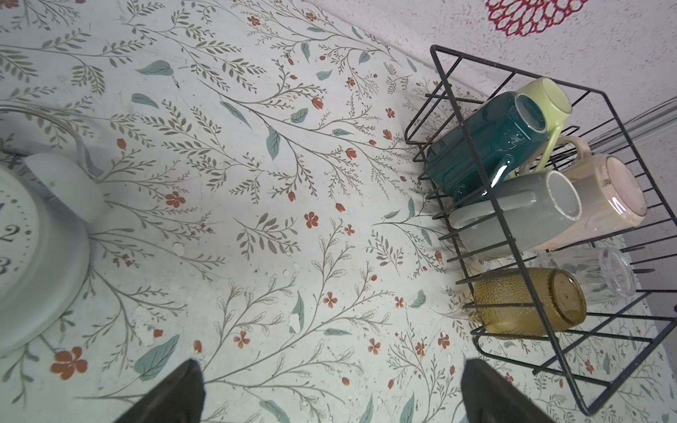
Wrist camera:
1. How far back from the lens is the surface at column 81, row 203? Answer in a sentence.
The surface at column 81, row 203 has a depth from the camera of 17.9 cm.
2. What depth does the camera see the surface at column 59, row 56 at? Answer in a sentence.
The surface at column 59, row 56 lies at roughly 24.6 cm from the camera.
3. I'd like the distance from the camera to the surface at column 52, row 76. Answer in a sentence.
From the viewpoint of this photo, the surface at column 52, row 76 is 23.8 cm away.
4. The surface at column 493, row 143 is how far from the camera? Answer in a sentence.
The surface at column 493, row 143 appears at a camera distance of 30.0 cm.
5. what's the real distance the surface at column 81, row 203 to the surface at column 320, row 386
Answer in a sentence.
The surface at column 81, row 203 and the surface at column 320, row 386 sit about 22.2 cm from each other.
